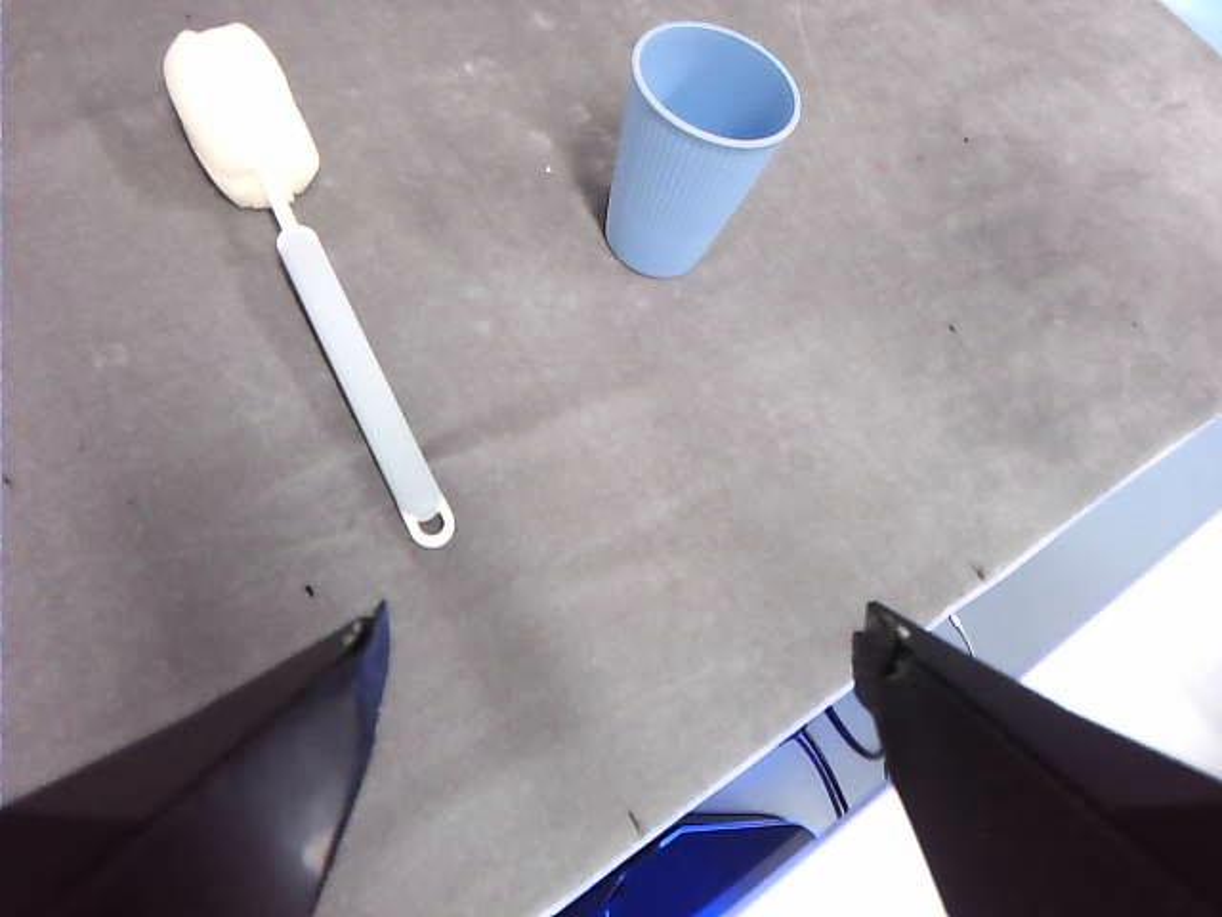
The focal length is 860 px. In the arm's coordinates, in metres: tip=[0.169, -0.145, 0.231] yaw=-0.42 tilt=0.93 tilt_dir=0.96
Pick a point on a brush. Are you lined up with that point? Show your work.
Brush: pixel (327, 287)
Going straight down, the gripper lands at: (477, 849)
Error right in the picture ≈ -0.089 m
Error up in the picture ≈ 0.227 m
Picture right, in the arm's axes = (cos(yaw), sin(yaw)) = (cos(-0.42), sin(-0.42)) = (0.913, -0.408)
Picture up, in the arm's axes = (-sin(yaw), cos(yaw)) = (0.408, 0.913)
Move = error right * picture right + error up * picture up = -0.089 * (0.913, -0.408) + 0.227 * (0.408, 0.913) = (0.011, 0.244) m
Target = tip + move = (0.169, -0.145) + (0.011, 0.244) = (0.180, 0.099) m
Length of the move = sqrt(0.011^2 + 0.244^2) = 0.244 m
Lined up (within 0.02 m)? 0.244 >= 0.02, so no
